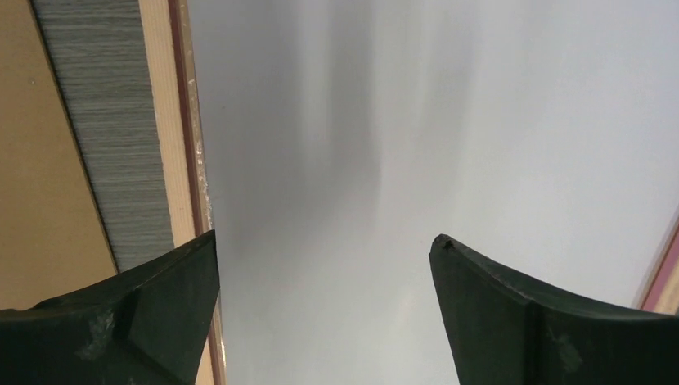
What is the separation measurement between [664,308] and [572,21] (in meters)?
0.214

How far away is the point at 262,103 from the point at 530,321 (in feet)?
0.599

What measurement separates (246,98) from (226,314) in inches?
6.48

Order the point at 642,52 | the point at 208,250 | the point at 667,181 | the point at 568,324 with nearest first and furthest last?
1. the point at 568,324
2. the point at 208,250
3. the point at 642,52
4. the point at 667,181

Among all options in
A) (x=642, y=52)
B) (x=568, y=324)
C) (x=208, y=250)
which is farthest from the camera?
(x=642, y=52)

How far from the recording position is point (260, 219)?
241 mm

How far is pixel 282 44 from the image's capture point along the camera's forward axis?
0.202m

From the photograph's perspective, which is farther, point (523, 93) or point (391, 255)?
point (391, 255)

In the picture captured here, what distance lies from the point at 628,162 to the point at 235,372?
0.327 m

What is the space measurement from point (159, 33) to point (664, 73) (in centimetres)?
28.4

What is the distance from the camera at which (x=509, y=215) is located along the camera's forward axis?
239 millimetres

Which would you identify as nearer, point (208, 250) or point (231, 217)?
point (208, 250)

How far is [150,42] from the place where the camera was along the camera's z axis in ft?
0.608

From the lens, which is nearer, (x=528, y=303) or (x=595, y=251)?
(x=528, y=303)

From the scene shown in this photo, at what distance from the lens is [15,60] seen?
0.666ft

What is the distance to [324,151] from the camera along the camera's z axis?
22.4cm

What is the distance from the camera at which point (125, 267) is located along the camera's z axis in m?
0.257

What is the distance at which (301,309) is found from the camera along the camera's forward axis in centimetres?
26.8

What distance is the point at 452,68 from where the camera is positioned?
0.677 ft

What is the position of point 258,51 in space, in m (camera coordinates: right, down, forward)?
(-0.046, -0.081, 0.203)

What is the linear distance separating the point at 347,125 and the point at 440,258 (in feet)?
0.363

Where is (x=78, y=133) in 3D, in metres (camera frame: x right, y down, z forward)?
(-0.166, -0.037, 0.221)

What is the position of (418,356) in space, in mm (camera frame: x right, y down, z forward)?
(64, 133, 284)
